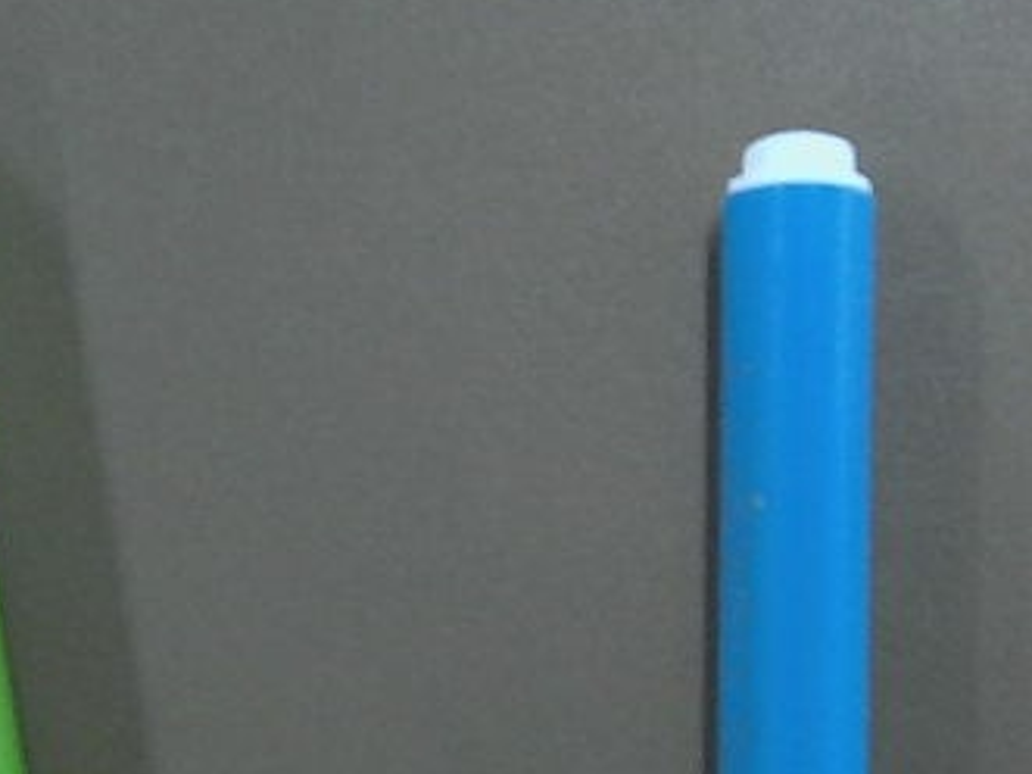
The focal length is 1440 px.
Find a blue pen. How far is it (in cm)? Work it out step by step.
Position in the image: (802, 207)
Edge pixels: (721, 653), (865, 654)
Apparent size = √((865 - 721)² + (654 - 653)²) = 144 px
Physical size ≈ 1.4 cm
Depth = focal length × physical size / apparent size = 1440 × 1.4 / 144 = 14.0 cm
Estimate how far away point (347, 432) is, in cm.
15.3
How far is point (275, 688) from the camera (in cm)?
15.3
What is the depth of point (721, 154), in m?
0.154
